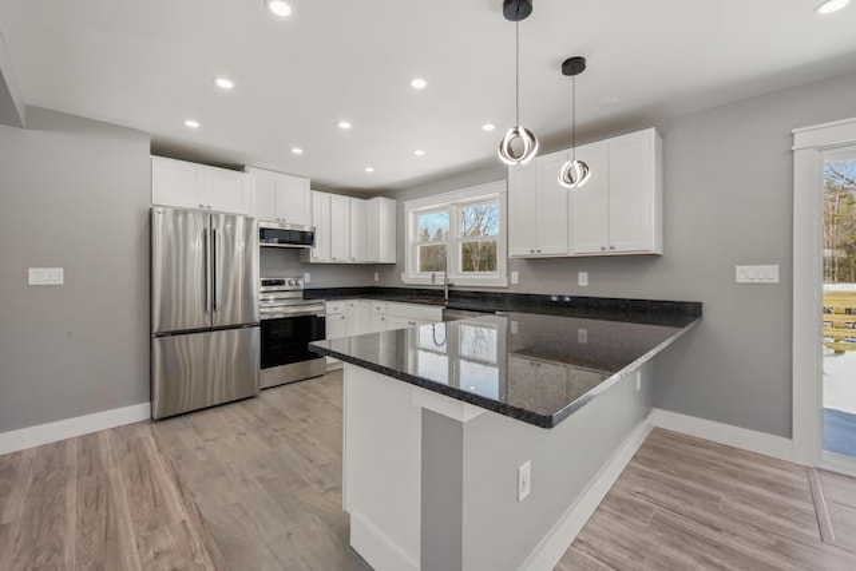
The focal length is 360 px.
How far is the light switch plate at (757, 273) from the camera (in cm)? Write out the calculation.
Endpoints: (734, 274), (779, 274)
True size ≈ 30.2 cm
Apparent size = 779 − 734 = 45 px
Distance from the camera = focal length × true size / apparent size = 360 × 30.2 / 45 = 241.6 cm
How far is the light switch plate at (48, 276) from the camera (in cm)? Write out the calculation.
Endpoints: (27, 276), (64, 276)
True size ≈ 27.2 cm
Apparent size = 64 − 27 = 37 px
Distance from the camera = focal length × true size / apparent size = 360 × 27.2 / 37 = 264.6 cm
